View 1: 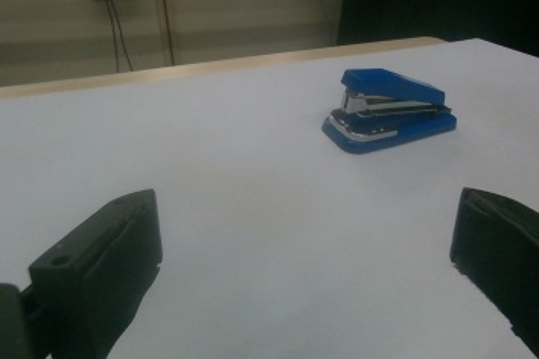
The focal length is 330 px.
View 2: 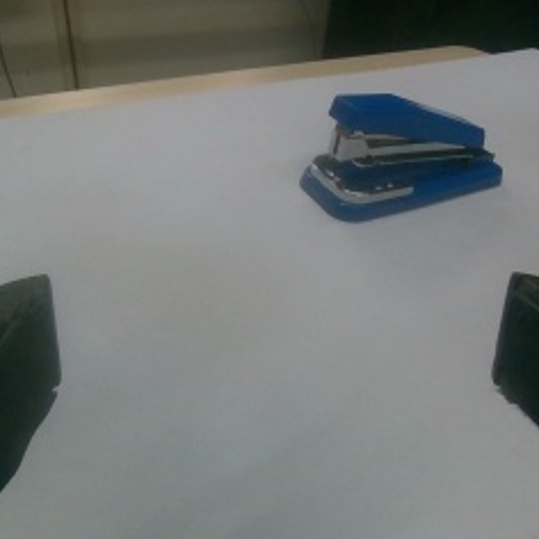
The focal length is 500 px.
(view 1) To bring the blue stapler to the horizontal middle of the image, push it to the left.
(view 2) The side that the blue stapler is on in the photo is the right.
